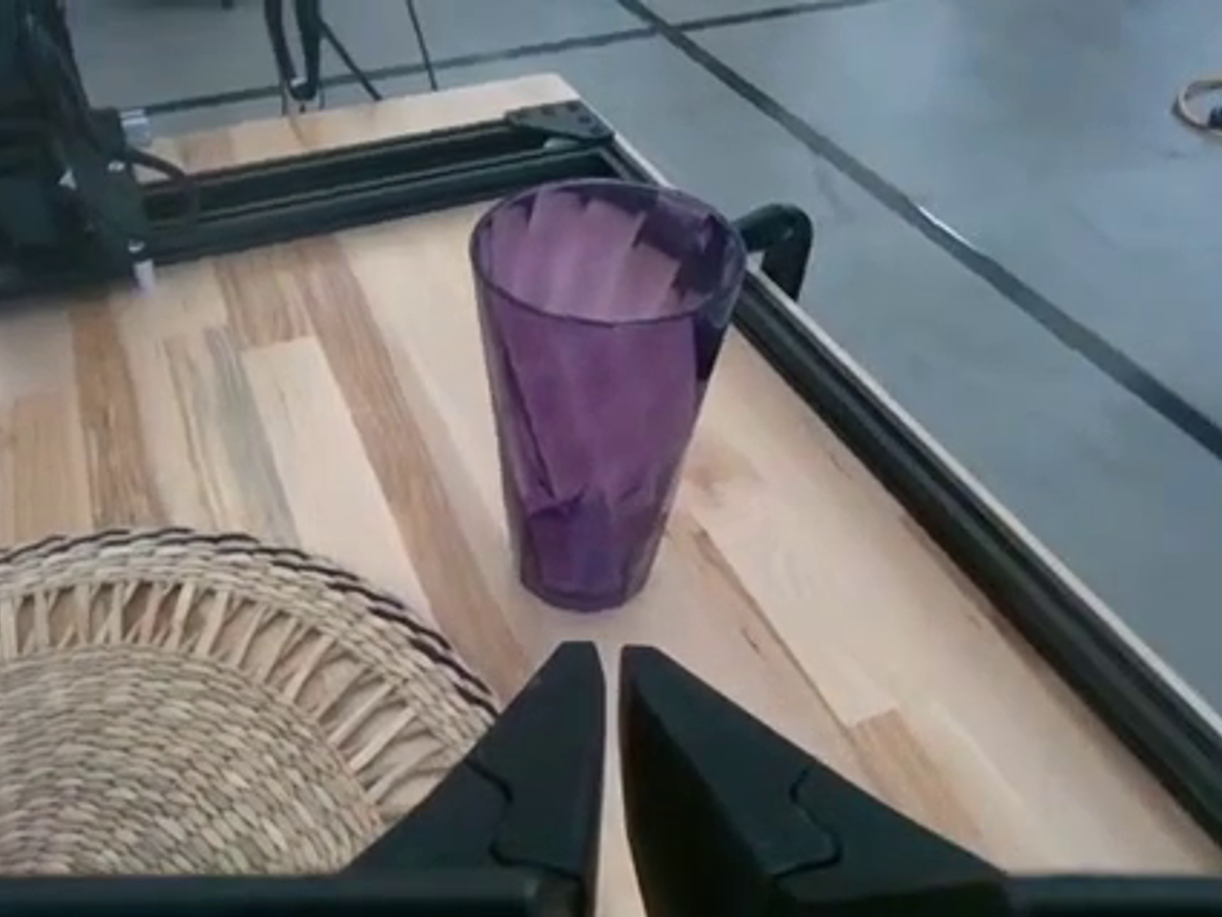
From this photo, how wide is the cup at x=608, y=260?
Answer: 74 millimetres.
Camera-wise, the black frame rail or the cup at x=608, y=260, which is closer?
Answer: The cup.
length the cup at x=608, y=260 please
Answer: 149 millimetres.
